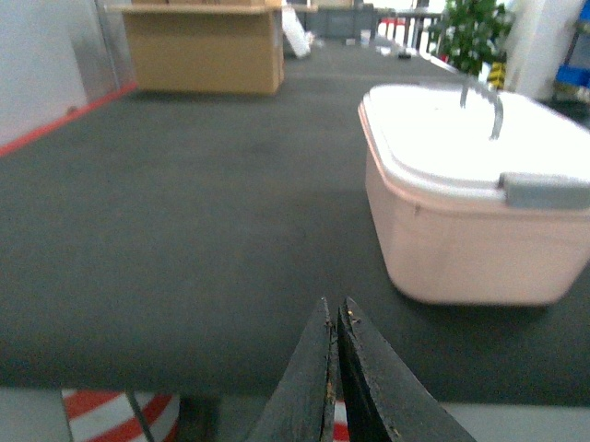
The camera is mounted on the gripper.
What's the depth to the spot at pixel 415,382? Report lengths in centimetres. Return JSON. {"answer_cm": 7.0}
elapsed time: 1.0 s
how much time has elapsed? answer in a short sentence The elapsed time is 1.0 s.
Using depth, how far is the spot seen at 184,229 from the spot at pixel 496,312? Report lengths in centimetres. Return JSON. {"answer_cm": 40.5}
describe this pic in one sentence A dark gripper tip points at a dark grey surface with a pale rounded container on the right and a brown cardboard box at the back.
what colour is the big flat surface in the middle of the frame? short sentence The surface is dark grey.
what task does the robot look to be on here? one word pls Packing
